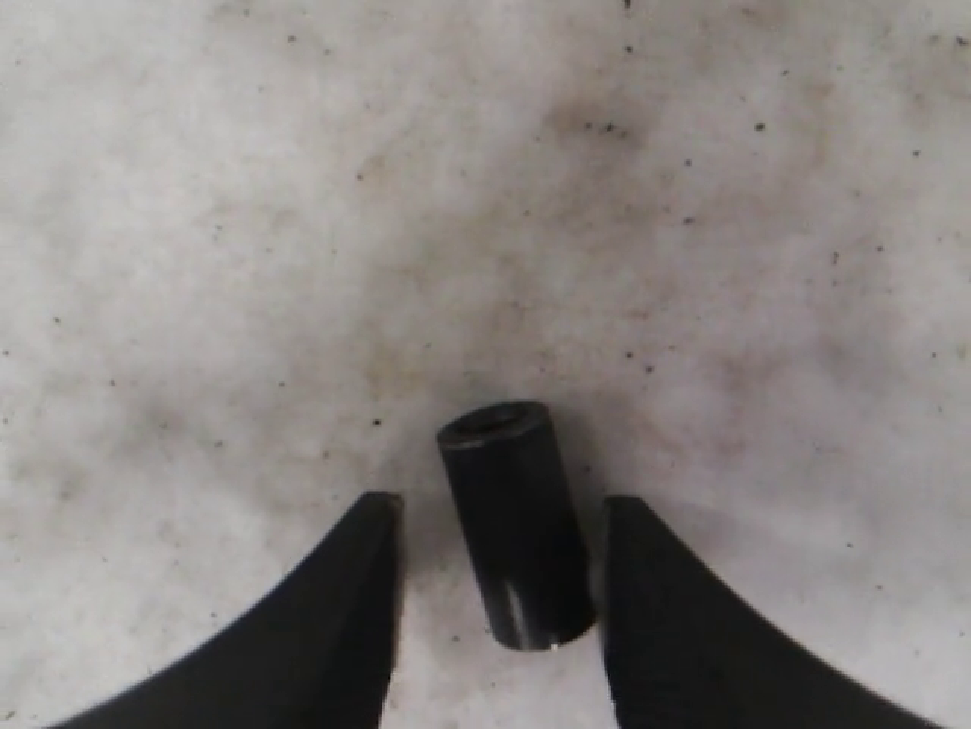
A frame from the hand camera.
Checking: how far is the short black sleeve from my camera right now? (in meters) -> around 0.111 m
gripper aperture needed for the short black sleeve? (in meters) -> around 0.018 m
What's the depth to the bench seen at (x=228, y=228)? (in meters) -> around 0.118 m
